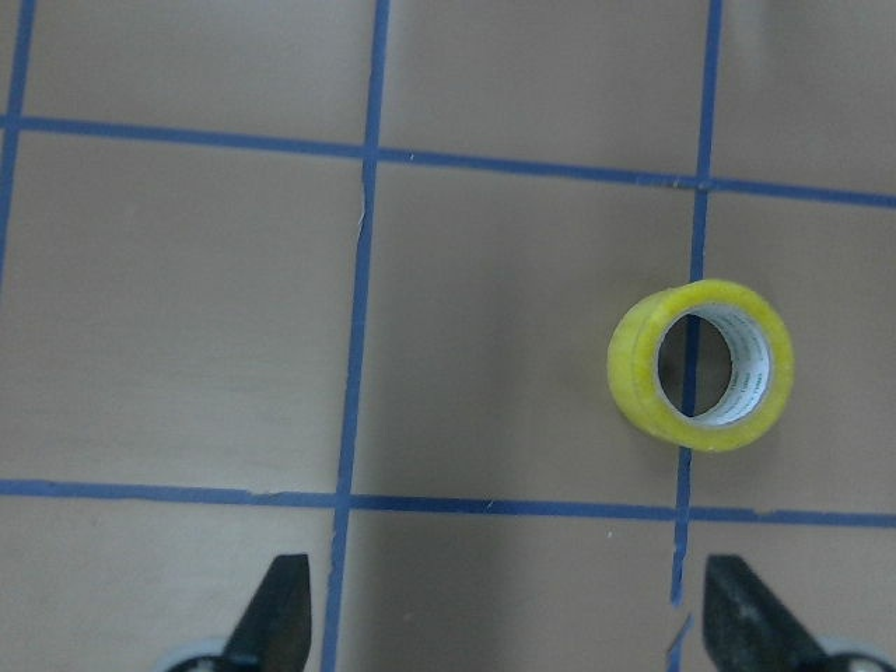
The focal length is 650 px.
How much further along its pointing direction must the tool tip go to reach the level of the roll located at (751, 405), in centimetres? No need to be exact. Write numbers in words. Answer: twenty-one centimetres
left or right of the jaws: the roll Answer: right
